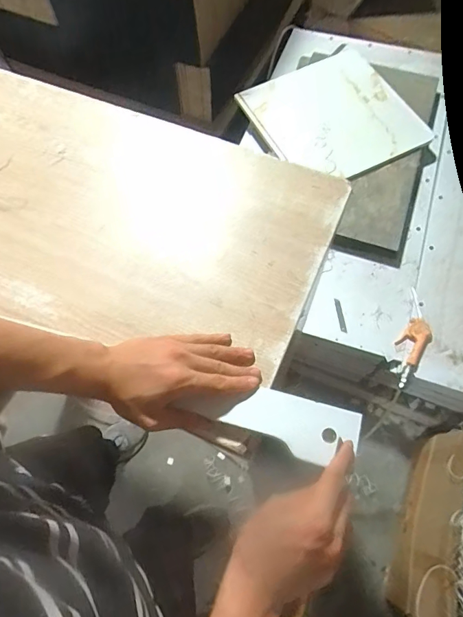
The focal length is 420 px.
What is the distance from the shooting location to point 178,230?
0.55m

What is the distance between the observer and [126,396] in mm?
409

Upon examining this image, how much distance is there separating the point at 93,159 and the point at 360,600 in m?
1.23

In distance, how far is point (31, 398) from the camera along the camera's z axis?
1.26 m

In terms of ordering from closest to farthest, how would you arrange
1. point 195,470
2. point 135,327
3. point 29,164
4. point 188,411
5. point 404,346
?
point 188,411
point 135,327
point 29,164
point 404,346
point 195,470

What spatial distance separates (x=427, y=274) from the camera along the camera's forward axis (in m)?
1.12

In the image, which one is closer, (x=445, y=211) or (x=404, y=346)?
(x=404, y=346)

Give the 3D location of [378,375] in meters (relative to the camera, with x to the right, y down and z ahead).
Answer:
(0.407, 0.185, 1.148)

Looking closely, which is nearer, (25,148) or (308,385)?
(25,148)

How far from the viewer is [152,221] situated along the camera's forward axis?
55.9 centimetres

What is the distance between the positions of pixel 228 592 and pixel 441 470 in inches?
33.53

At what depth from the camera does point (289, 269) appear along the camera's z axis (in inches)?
20.21

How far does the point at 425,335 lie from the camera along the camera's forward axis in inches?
40.69

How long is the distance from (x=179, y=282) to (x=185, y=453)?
91.4cm

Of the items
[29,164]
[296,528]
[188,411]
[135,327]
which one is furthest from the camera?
[29,164]

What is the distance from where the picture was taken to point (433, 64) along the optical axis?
55.10 inches

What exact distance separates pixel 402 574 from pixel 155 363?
109.0 cm

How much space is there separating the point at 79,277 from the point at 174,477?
0.93 meters

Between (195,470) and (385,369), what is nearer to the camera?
(385,369)

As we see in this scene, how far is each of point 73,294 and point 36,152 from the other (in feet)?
0.81

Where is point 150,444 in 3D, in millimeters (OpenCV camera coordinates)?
(-255, 431, 1312)

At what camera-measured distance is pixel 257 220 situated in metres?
0.55

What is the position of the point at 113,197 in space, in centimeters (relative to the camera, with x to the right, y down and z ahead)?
(-16.1, -15.2, 56.8)
